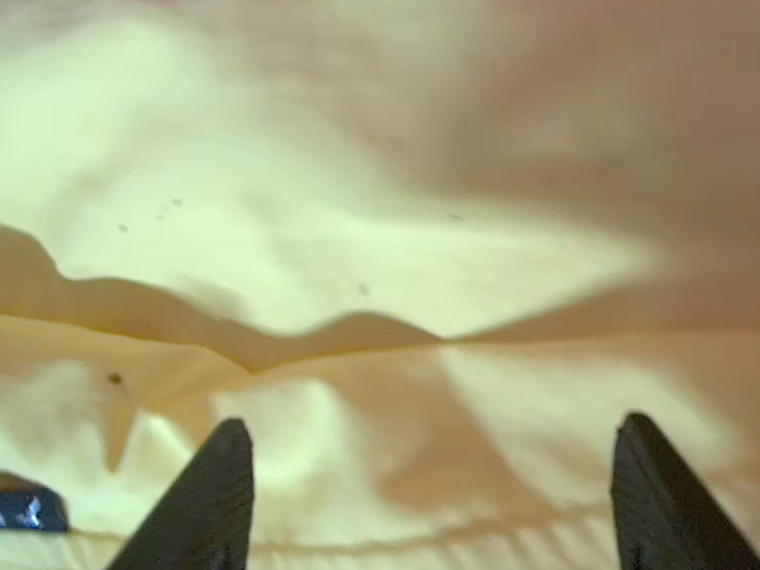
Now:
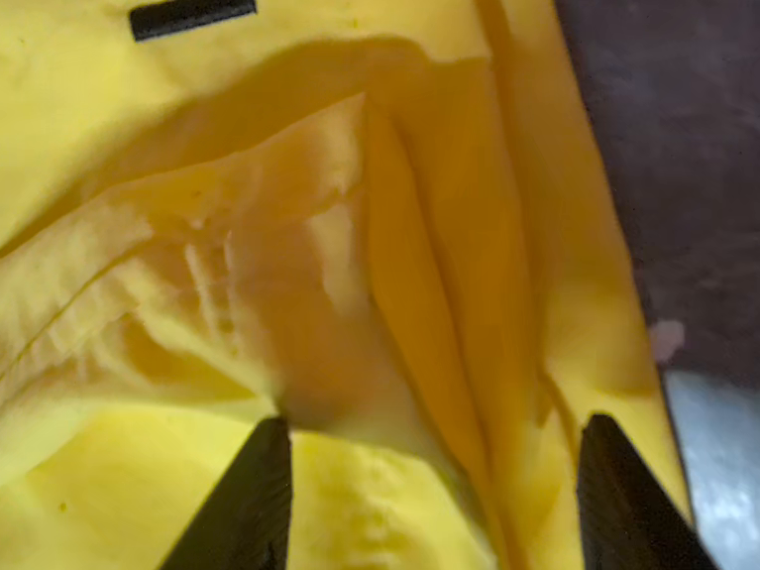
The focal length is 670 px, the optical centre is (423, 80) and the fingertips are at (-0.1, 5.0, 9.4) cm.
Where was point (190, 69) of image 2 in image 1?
out of view
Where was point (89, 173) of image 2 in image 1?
[653, 282]
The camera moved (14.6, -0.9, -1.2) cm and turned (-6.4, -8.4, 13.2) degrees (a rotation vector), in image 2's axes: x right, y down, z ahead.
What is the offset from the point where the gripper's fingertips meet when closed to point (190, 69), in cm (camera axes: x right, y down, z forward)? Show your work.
In image 1: out of view, so can't triangulate
Depth by eye ≈ 12.6 cm
Right of the camera = (x - centre x) × depth / focal length = (190 - 423) × 12.6 / 670 = -4.4 cm
Down from the camera = (y - centre y) × depth / focal length = (69 - 80) × 12.6 / 670 = -0.2 cm
Offset = (right, down, depth) - fingertips = (-4.4, -0.2, 12.6) - (-0.1, 5.0, 9.4) = (-4.3, -5.2, 3.2) cm
Between the fingers? no
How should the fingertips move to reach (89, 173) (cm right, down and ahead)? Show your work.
In image 1: (653, 282)
Lens distortion: small
Without the rotation = (653, 282) rotated by (6.4, 8.4, -13.2) degrees = (796, 143)
Disparity in x = 796 - 89 = 707 px
Pixels from centre = 796 - 423 = 373 px
Depth = (focal length × move right - pixels from centre × move ahead) / disparity = (670 × 14.6 - 373 × (-1.2)) / 707 = (9782 - (-447.6)) / 707 = 10229.6 / 707 = 14.5 cm
Right of the camera = (x - centre x) × depth / focal length = (89 - 423) × 14.5 / 670 = -7.2 cm
Down from the camera = (y - centre y) × depth / focal length = (173 - 80) × 14.5 / 670 = 2.0 cm
Offset = (right, down, depth) - fingertips = (-7.2, 2.0, 14.5) - (-0.1, 5.0, 9.4) = (-7.1, -3.0, 5.1) cm
Between the fingers? no
